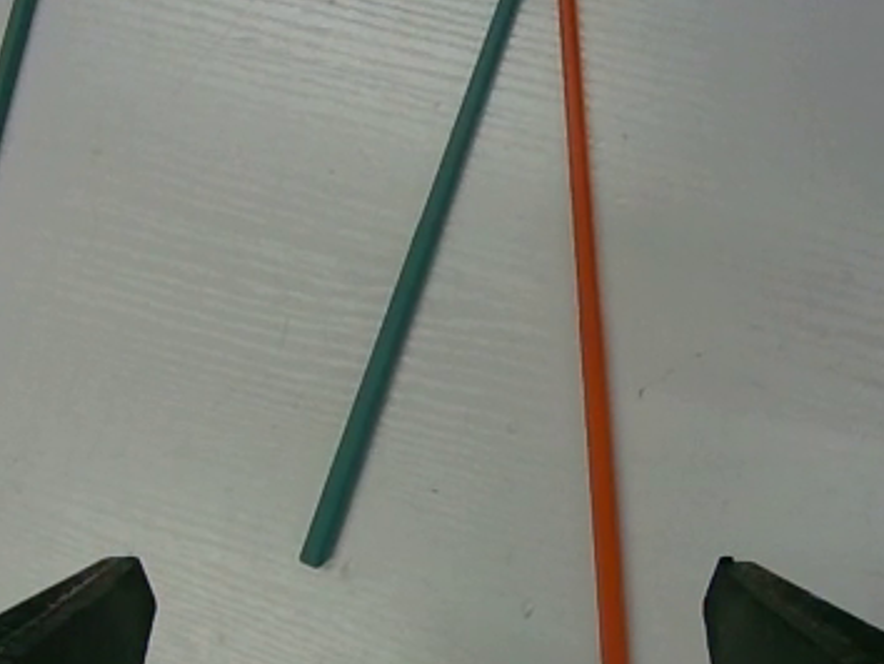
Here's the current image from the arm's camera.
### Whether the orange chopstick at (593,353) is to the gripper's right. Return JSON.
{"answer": true}

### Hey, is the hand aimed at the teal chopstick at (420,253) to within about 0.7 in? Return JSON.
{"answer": false}

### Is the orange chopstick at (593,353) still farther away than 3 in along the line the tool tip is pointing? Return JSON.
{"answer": true}

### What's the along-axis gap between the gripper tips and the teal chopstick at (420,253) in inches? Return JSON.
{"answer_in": 5}

